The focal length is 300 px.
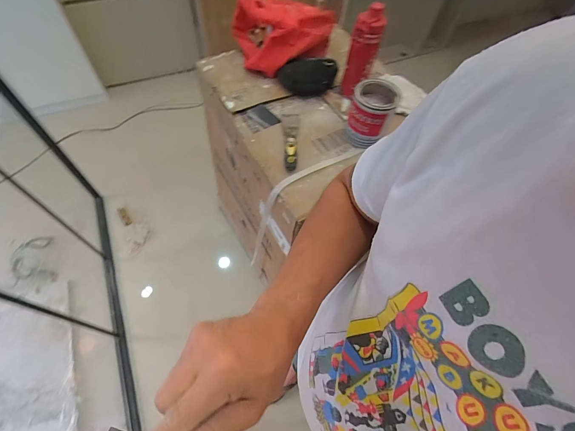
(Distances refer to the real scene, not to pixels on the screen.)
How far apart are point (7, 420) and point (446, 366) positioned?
1653 millimetres

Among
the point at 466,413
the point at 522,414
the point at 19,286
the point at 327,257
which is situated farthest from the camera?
the point at 19,286

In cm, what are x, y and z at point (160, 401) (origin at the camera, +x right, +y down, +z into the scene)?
(-9.9, 14.4, 22.7)

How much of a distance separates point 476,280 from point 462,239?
0.03m

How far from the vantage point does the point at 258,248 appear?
3.885ft

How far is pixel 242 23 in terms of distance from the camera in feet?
3.27

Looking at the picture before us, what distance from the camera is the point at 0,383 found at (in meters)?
1.15

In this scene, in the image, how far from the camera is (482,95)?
0.20 meters

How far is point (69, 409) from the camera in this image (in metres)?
1.15

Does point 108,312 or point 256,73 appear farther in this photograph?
point 108,312

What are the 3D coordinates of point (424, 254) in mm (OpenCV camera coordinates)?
(104, 29, 233)

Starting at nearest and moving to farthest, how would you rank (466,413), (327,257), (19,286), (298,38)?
(466,413) → (327,257) → (298,38) → (19,286)

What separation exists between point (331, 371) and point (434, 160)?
0.25 metres

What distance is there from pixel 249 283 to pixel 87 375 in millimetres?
763

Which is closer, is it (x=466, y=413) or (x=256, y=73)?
(x=466, y=413)

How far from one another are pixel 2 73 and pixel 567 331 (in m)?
2.90

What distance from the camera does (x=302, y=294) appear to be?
308mm

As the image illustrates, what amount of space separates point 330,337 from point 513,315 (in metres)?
0.21

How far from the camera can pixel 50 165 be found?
1334 mm

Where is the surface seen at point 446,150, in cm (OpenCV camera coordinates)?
(11.6, -4.8, 22.3)

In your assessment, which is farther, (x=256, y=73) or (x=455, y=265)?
(x=256, y=73)

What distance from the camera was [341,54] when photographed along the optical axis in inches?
40.05

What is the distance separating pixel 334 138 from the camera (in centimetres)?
79.9
